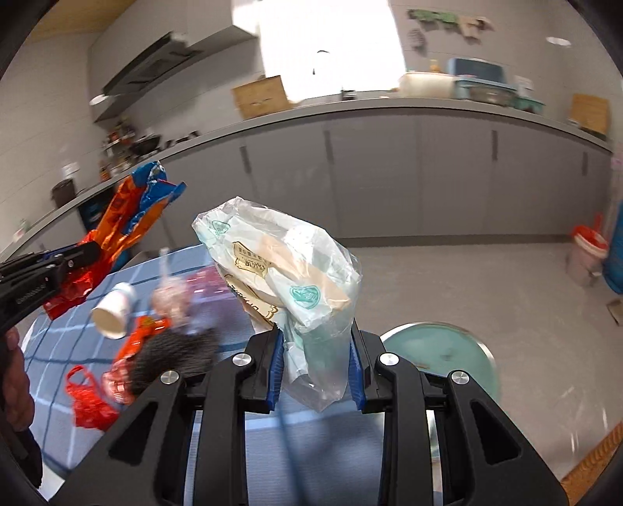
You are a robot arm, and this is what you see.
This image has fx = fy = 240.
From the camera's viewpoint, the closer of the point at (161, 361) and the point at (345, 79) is the point at (161, 361).
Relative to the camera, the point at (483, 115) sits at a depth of 29.6 inches.
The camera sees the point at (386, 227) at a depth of 47.3 inches.
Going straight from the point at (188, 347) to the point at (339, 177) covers 40.4 inches.
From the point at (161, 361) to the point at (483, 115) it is 53.0 inches.
